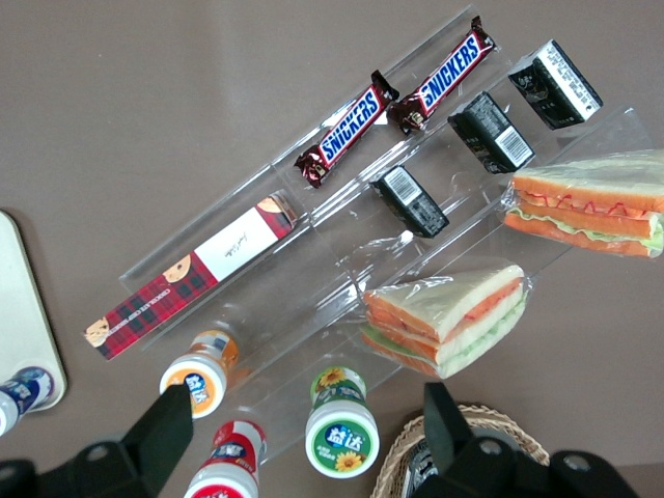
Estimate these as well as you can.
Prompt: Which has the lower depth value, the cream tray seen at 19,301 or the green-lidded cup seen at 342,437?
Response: the green-lidded cup

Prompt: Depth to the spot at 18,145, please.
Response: ~47.6 cm

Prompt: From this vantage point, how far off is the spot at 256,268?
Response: ~50.0 cm

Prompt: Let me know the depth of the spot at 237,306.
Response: ~50.7 cm

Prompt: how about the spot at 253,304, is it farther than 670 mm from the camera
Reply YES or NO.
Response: NO

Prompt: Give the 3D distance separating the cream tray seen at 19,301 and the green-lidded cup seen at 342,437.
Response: ~46.3 cm

